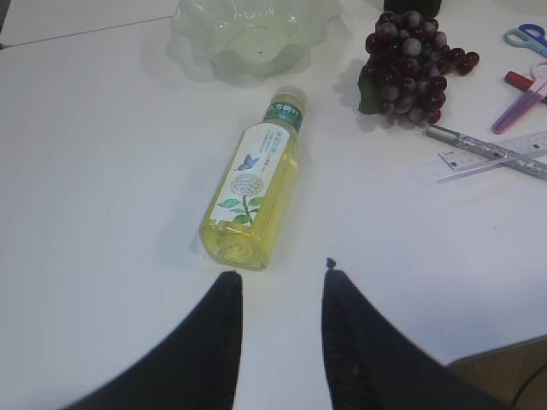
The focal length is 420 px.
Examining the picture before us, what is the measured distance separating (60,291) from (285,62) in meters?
0.363

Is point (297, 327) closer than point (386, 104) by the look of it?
Yes

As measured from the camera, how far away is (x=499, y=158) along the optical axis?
1.425 ft

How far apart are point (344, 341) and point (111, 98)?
532 mm

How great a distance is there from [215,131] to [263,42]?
0.178 meters

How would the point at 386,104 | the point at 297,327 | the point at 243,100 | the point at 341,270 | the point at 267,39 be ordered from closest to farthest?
the point at 297,327
the point at 341,270
the point at 386,104
the point at 243,100
the point at 267,39

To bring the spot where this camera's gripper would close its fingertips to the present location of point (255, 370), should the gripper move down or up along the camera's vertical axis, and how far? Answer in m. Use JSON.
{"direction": "down", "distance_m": 0.108}

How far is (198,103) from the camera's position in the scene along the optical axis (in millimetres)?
529

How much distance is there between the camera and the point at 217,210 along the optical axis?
355 mm

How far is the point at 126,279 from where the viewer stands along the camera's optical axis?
1.269 ft

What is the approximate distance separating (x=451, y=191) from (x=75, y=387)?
0.376 meters

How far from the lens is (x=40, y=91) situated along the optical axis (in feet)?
1.859

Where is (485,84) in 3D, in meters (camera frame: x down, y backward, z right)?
(-0.127, -0.509, 0.253)

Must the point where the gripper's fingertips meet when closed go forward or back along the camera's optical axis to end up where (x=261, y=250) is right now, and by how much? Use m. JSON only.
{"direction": "forward", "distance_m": 0.229}

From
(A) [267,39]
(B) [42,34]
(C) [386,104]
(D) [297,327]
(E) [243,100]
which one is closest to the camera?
(D) [297,327]

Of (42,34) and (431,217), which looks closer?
(431,217)

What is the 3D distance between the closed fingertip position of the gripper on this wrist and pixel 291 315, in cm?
24.5

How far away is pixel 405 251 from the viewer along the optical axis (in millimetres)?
382

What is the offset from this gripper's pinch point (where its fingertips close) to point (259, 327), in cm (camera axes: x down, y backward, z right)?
(8.2, -22.9, -1.4)

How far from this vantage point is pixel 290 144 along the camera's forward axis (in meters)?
0.401

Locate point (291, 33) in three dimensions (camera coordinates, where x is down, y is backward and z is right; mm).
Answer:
(-224, -601, 24)

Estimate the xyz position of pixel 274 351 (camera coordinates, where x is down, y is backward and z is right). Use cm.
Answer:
(12.8, -33.8, 0.1)

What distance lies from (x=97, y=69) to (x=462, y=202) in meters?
0.498

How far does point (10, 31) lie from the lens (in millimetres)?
668

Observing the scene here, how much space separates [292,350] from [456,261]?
0.164 m

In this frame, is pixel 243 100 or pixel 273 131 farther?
pixel 243 100

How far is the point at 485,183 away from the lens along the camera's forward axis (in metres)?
0.422
